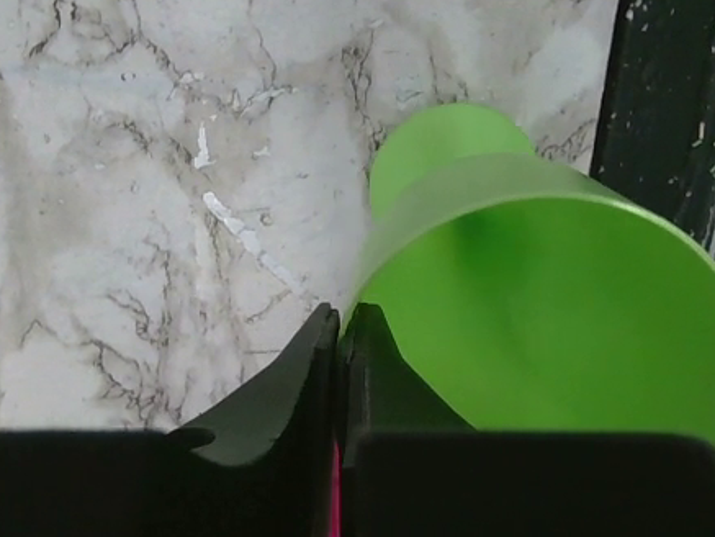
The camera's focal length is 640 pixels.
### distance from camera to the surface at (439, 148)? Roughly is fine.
I'd estimate 27 cm.

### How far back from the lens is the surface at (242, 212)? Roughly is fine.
29 cm.

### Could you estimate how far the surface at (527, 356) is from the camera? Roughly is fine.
19 cm from the camera.

